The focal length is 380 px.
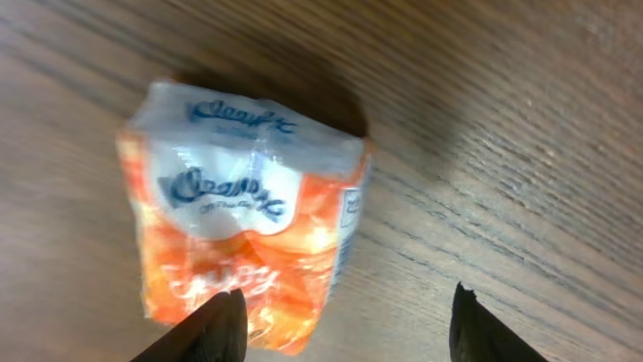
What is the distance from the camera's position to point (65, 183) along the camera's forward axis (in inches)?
4.86

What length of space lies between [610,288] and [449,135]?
81 mm

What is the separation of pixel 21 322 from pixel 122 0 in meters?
0.184

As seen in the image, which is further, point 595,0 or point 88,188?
point 88,188

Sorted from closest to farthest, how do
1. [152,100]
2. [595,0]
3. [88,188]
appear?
[595,0]
[152,100]
[88,188]

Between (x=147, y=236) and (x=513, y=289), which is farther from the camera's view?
(x=513, y=289)

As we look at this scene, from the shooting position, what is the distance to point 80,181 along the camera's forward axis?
12.2cm

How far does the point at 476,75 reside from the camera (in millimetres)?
83

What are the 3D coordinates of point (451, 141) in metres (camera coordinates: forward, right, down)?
(0.094, 0.033, -0.010)

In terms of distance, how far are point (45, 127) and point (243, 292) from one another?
0.074 metres

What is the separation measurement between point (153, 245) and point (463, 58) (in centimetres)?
8.6

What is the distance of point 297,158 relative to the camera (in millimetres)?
83

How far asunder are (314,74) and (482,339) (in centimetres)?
6.6

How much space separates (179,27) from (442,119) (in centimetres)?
6.4

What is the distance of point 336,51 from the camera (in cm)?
8.4

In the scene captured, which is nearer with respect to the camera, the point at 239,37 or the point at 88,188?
the point at 239,37

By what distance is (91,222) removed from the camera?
0.441 ft

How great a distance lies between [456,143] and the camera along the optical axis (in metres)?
0.094

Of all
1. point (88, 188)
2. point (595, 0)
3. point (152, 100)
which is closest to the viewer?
point (595, 0)

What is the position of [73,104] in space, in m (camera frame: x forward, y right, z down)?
(0.103, -0.066, -0.021)

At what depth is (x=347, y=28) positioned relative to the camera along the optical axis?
3.17 inches

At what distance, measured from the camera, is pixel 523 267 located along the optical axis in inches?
4.66

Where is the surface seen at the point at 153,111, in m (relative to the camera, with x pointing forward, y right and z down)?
(0.087, -0.038, -0.016)
